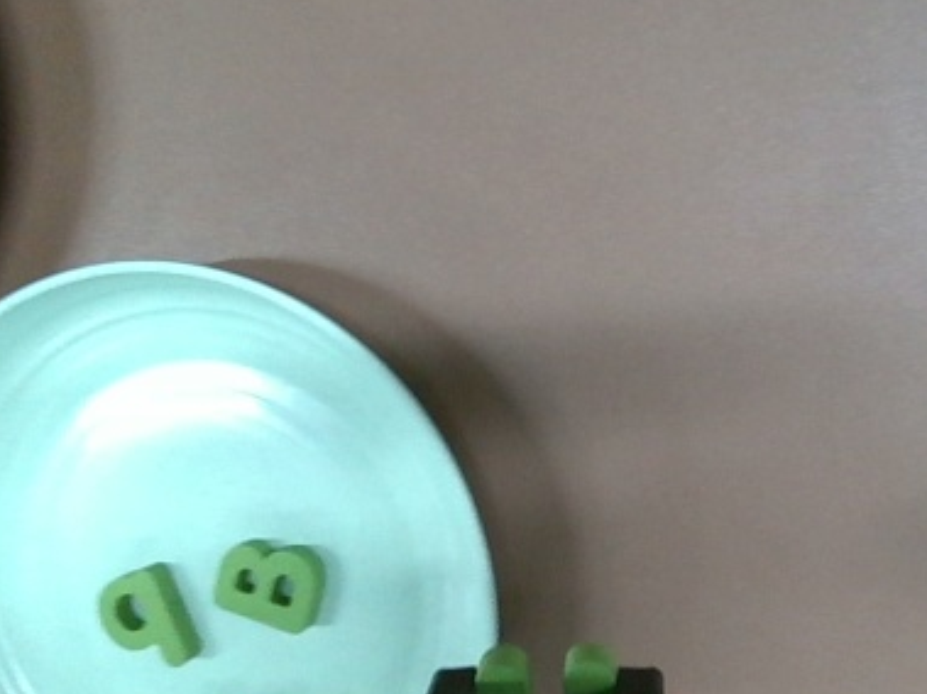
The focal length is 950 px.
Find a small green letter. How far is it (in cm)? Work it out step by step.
Position in the image: (145, 614)
Edge pixels: (113, 636), (185, 606)
Span in pixels = sqrt((185 - 113)^2 + (636 - 606)^2) = 78 px
True span ≈ 2.5 cm
Distance = focal length * true span / span in pixels = 950 * 2.5 / 78 = 30.4 cm
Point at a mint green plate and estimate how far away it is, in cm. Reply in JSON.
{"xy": [133, 416], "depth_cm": 28.8}
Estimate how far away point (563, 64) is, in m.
0.262
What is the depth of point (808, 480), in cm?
26.4
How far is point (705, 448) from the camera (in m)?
0.268
